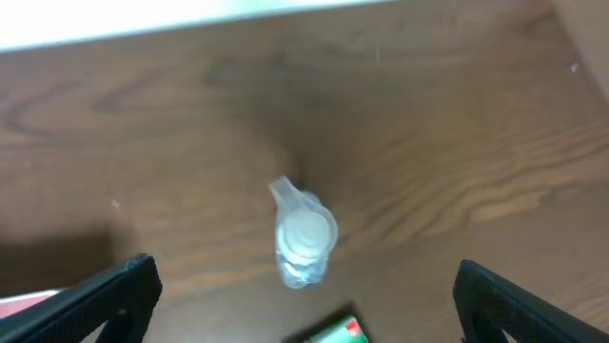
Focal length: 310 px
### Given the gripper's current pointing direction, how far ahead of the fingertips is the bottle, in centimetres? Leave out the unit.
9.5

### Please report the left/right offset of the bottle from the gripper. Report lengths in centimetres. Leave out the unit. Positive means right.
0.2

